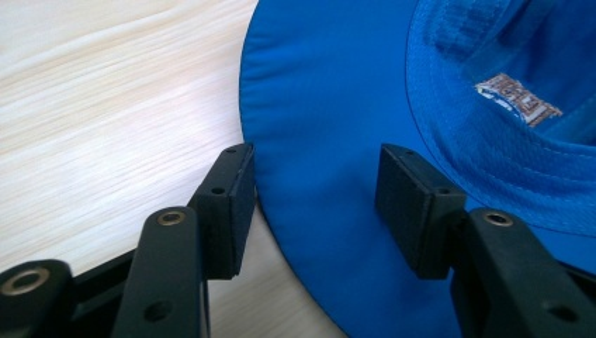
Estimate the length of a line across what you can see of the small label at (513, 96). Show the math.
True size ≈ 2.8 cm
Opposite edges: (487, 80), (547, 118)
Size in the image = √((547 - 487)² + (118 - 80)²) = 71 px
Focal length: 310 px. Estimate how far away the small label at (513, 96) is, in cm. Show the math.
Depth = focal length · true size / size in the image = 310 · 2.8 / 71 = 12.2 cm
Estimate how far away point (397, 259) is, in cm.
9.7
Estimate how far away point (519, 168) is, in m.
0.110
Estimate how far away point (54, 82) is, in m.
0.123
